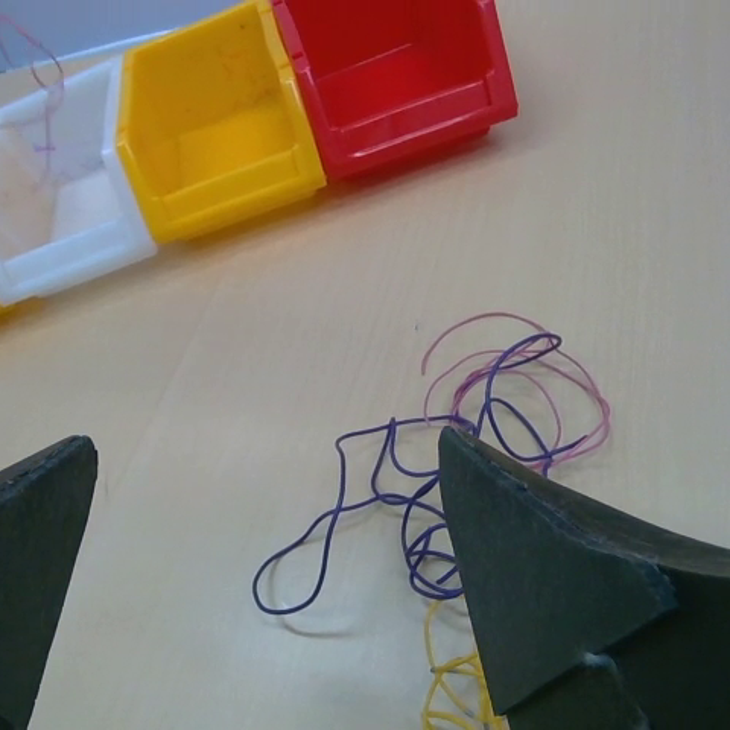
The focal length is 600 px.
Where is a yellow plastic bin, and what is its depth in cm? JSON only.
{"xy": [216, 148], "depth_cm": 48.5}
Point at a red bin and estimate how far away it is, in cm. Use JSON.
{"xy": [402, 79], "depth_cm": 45.7}
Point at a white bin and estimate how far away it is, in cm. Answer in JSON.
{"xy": [50, 221], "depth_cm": 50.1}
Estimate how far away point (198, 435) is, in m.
0.33
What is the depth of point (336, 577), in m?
0.26
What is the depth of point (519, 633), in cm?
9.8
